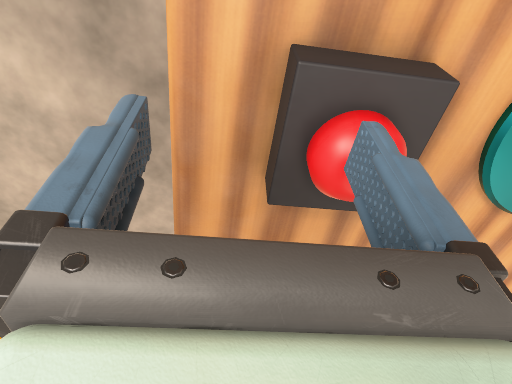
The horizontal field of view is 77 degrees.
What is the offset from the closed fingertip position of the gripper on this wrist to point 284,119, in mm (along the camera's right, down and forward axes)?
(19, -20, 55)

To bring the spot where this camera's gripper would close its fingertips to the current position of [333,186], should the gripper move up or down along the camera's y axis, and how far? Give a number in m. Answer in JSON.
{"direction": "down", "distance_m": 0.023}

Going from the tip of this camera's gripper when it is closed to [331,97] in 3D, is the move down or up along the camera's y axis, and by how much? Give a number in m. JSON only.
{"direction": "up", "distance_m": 0.031}

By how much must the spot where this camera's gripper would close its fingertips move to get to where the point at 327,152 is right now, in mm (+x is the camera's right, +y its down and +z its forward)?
(44, 2, 44)

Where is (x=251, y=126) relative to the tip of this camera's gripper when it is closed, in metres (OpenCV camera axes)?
(-0.003, -0.023, 0.093)

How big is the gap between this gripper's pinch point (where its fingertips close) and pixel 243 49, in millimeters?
87

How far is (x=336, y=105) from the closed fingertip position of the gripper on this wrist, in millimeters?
73

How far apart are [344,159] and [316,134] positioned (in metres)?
0.028

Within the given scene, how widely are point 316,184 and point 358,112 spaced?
52 millimetres

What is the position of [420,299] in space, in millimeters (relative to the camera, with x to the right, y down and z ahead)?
(32, 21, 63)

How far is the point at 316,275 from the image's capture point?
0.064 m

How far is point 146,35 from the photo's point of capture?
937 mm

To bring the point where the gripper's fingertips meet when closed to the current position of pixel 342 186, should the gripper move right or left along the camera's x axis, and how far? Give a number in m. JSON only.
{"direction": "right", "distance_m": 0.055}

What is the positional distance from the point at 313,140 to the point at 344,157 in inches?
1.06

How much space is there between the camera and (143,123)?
131 mm

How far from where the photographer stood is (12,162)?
1.201 m

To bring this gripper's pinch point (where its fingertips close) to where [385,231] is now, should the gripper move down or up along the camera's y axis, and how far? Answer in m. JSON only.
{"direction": "down", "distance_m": 0.041}

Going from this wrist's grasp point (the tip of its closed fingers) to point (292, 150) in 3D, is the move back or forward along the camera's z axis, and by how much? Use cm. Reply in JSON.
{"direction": "forward", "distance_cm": 6.7}

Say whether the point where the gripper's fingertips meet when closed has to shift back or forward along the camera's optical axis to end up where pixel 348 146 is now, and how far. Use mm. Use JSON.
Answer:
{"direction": "forward", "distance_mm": 37}

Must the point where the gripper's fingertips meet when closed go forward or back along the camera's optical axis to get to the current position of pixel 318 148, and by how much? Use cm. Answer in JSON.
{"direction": "forward", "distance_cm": 4.8}
